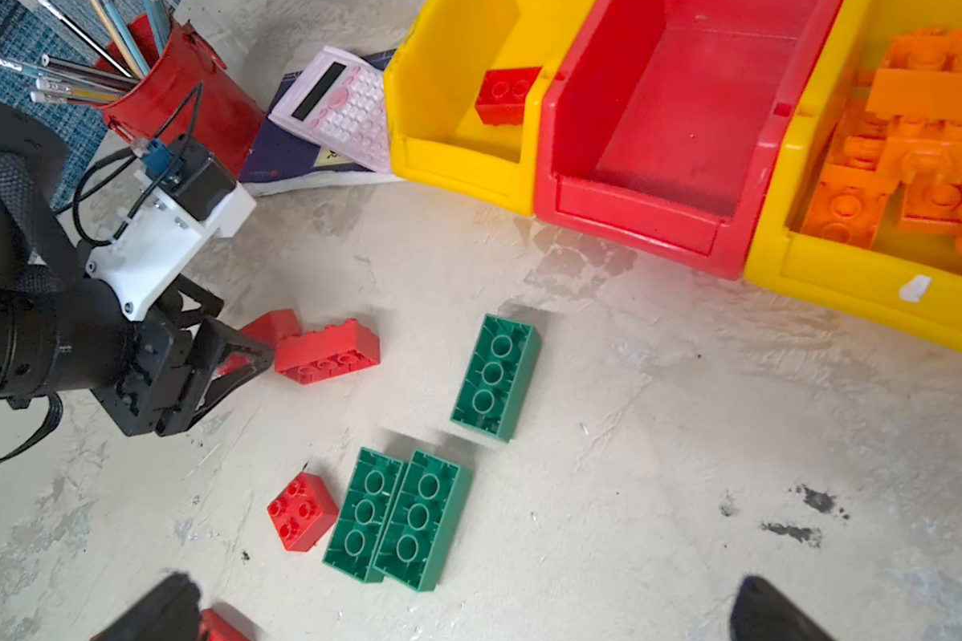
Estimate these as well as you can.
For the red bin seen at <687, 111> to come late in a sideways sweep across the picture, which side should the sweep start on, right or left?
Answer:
left
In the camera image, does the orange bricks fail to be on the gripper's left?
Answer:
yes
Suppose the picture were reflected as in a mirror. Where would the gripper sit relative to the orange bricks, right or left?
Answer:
right
